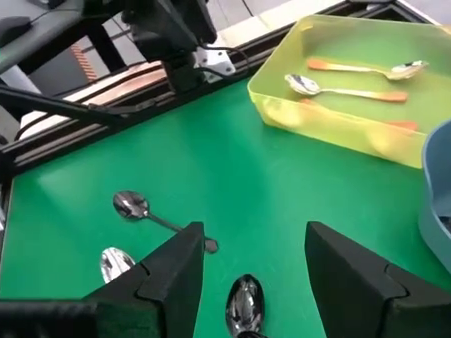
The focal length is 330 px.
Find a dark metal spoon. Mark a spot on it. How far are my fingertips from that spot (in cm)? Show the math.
Where the fingertips would meet: at (252, 237), depth ≈ 10.9 cm
Dark metal spoon: at (244, 304), depth ≈ 32.4 cm
Ahead = object depth - fingertip depth = 32.4 - 10.9 = 21.5 cm
Right of the fingertips ≈ 1.3 cm
Down from the fingertips ≈ 10.3 cm
Total distance = sqrt(ahead^2 + right^2 + down^2) = sqrt(21.5^2 + 1.3^2 + 10.3^2) = 23.9 cm
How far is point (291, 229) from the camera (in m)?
0.384
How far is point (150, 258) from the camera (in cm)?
7.6
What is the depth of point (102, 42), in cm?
133.6
